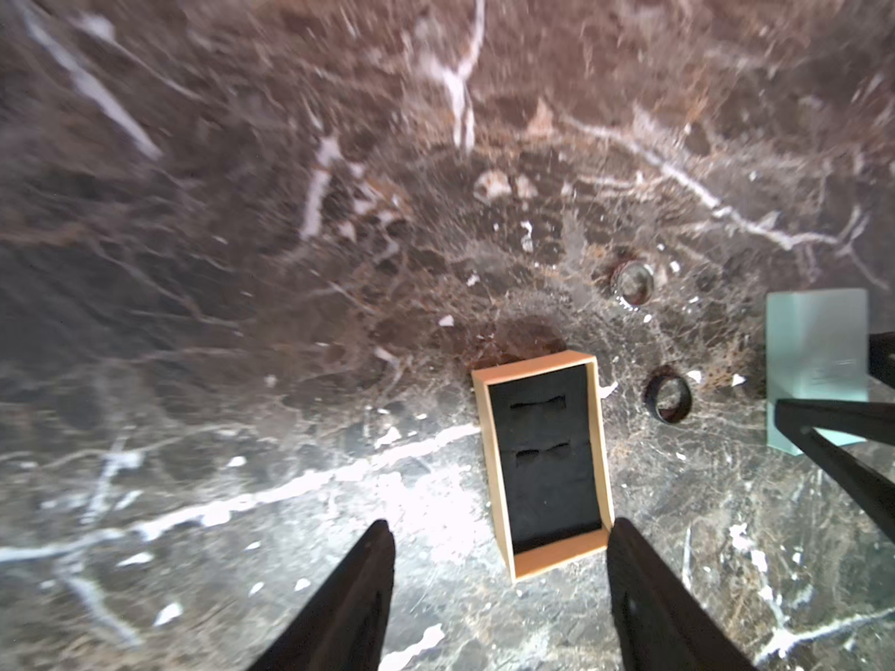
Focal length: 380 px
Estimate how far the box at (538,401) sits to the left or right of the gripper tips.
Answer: Right by 0.7in
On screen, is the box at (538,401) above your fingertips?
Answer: Yes
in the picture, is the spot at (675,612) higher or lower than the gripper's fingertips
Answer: Lower
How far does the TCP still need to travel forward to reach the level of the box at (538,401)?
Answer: 2.5in
